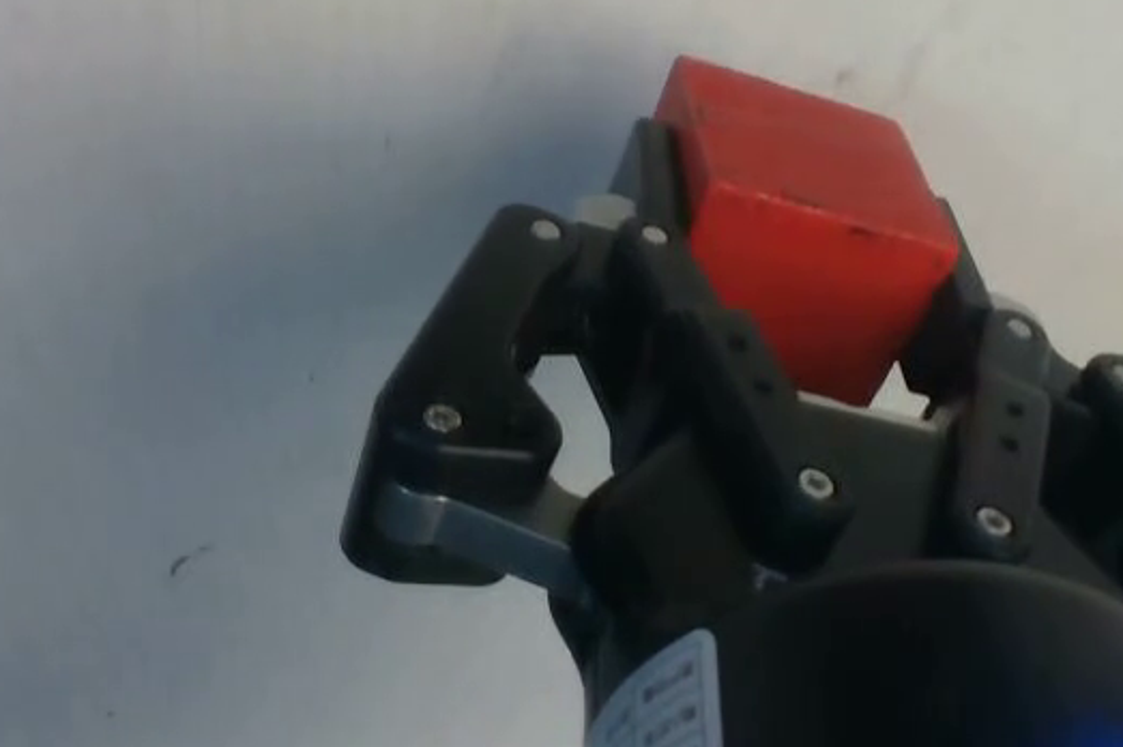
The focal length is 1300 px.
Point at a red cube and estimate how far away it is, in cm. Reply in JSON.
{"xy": [804, 247], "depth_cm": 20.2}
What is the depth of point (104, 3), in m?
0.286
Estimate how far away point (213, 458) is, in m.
0.361
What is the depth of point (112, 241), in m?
0.319
